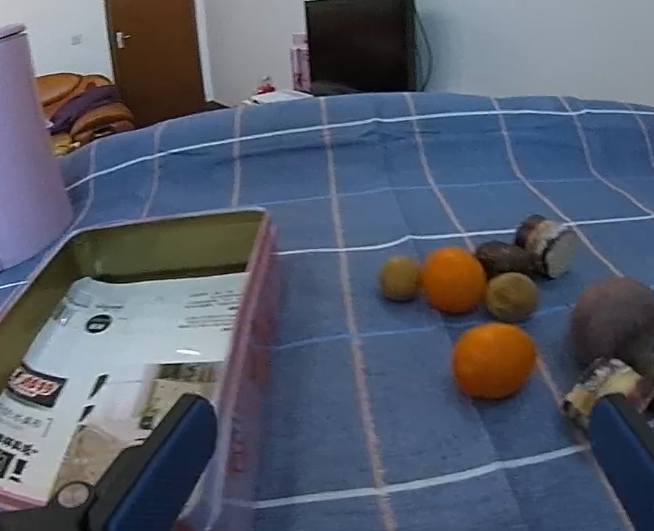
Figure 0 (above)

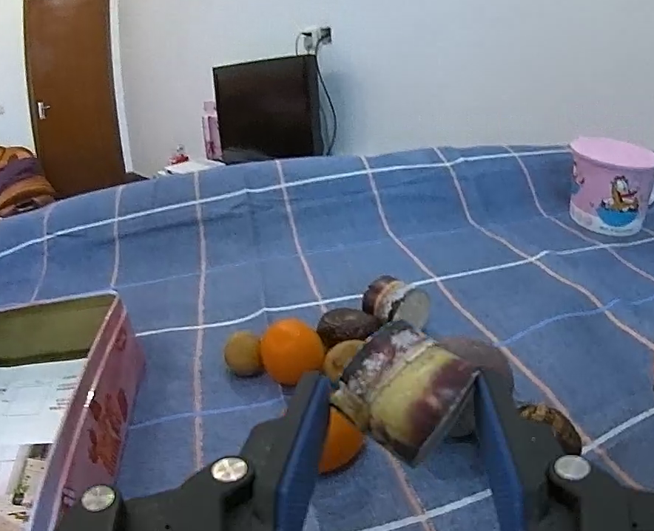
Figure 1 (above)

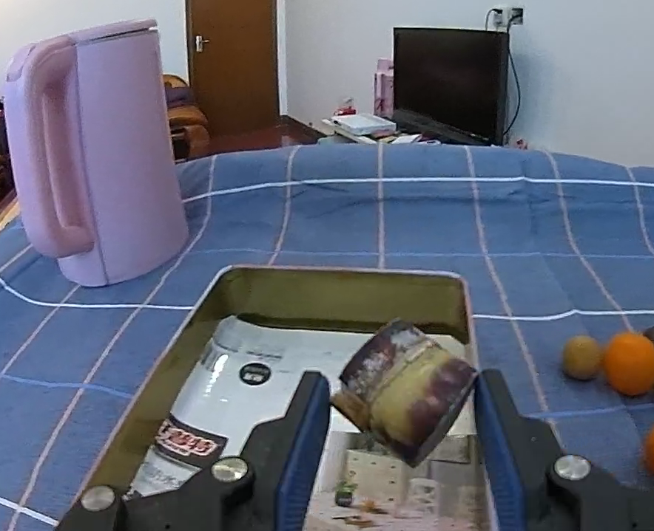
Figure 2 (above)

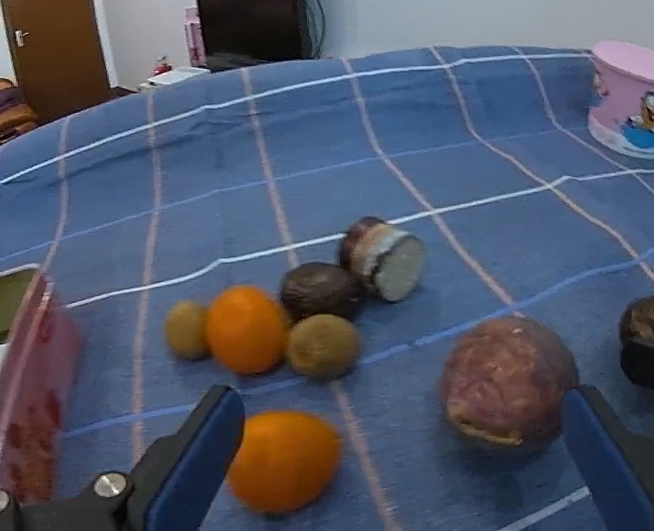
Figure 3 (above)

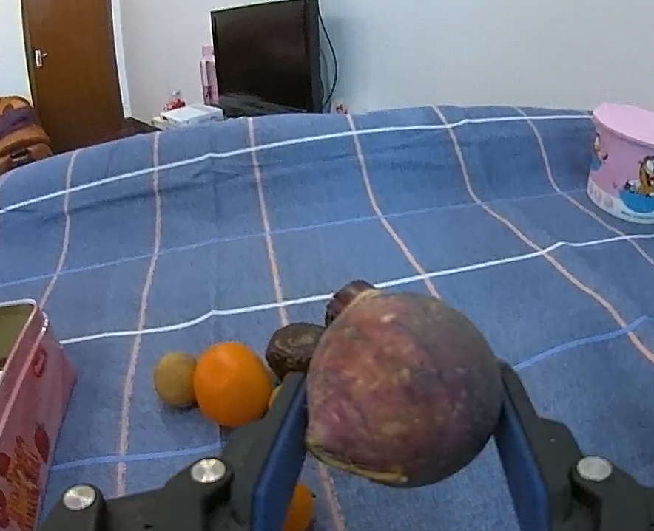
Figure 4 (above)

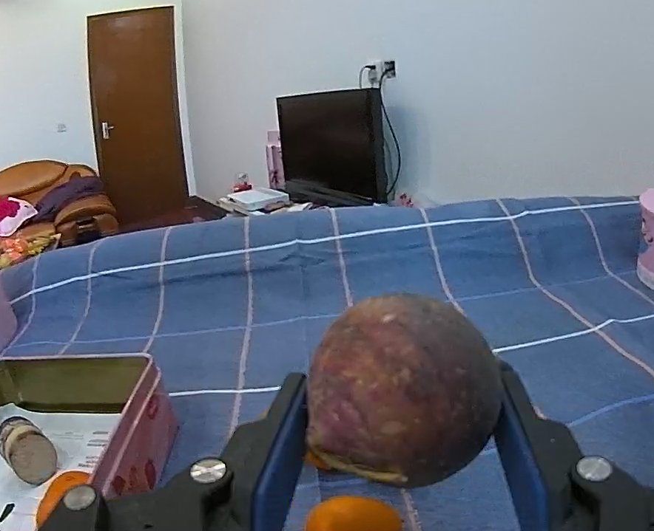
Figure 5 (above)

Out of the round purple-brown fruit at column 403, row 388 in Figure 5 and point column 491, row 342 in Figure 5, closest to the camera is the round purple-brown fruit at column 403, row 388 in Figure 5.
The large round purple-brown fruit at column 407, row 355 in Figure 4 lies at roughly 9.2 cm from the camera.
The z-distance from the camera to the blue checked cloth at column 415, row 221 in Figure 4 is 34.2 cm.
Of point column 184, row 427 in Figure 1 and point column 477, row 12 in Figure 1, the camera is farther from point column 477, row 12 in Figure 1.
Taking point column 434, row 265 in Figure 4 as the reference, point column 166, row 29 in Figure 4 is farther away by 241.8 cm.
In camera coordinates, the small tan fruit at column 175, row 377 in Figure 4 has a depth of 19.5 cm.
